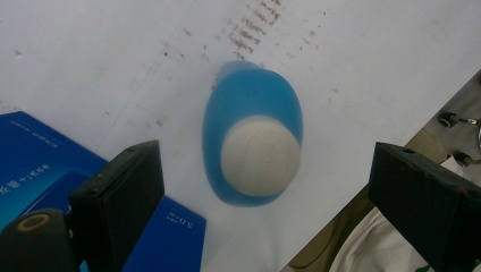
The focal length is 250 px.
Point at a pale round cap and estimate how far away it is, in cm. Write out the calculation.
Pixel: (261, 149)
Edge pixels: (221, 156), (300, 156)
Span in pixels = 300 − 221 = 79 px
Real span ≈ 3.1 cm
Depth = focal length × real span / span in pixels = 250 × 3.1 / 79 = 9.8 cm
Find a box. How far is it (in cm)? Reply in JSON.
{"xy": [47, 164], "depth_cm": 22.8}
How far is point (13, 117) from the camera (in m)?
0.252
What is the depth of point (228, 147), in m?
0.097
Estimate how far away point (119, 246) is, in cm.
6.9
